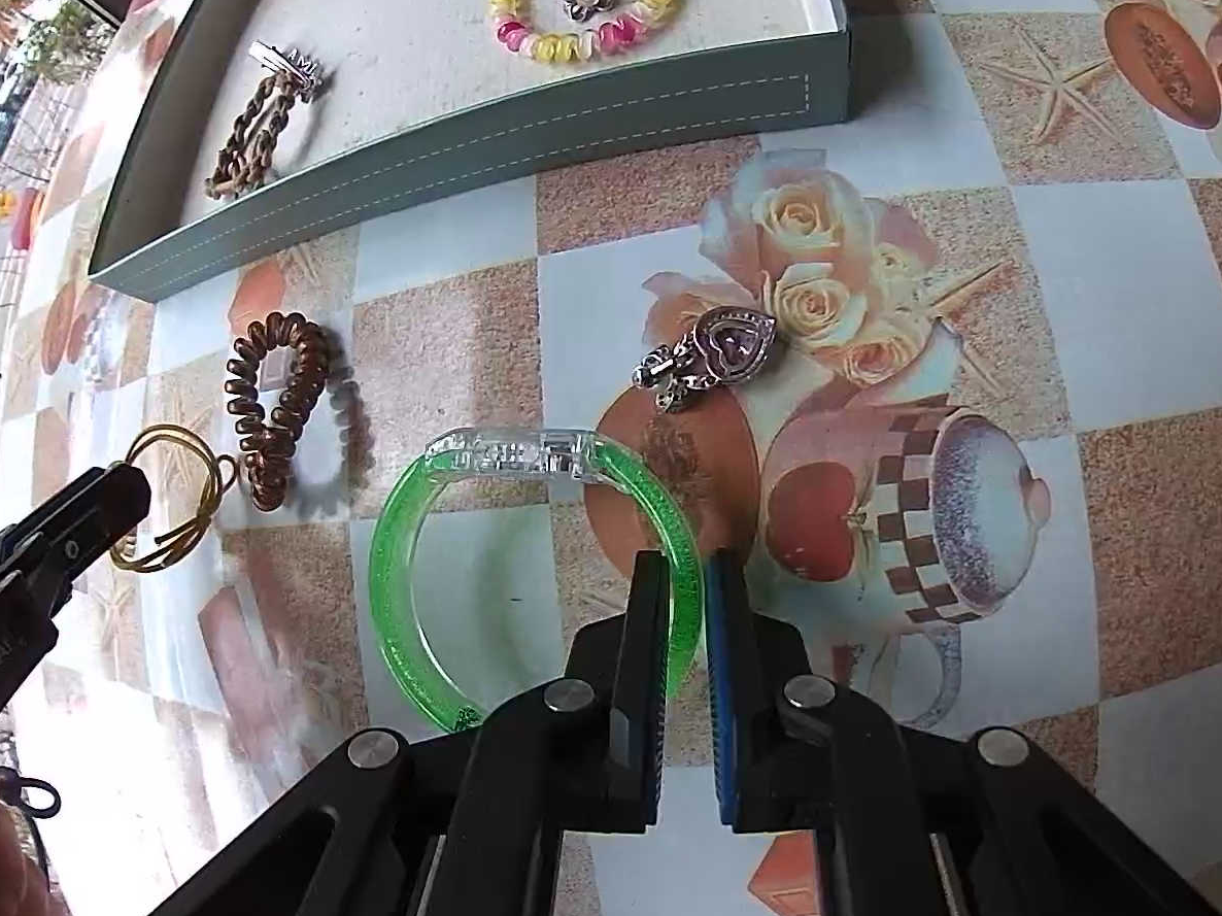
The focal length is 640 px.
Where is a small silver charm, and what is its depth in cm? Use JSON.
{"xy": [728, 343], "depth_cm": 14.6}
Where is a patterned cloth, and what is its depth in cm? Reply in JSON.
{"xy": [1055, 227], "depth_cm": 13.9}
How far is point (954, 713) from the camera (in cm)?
12.4
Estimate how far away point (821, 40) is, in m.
0.123
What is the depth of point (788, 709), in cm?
7.1
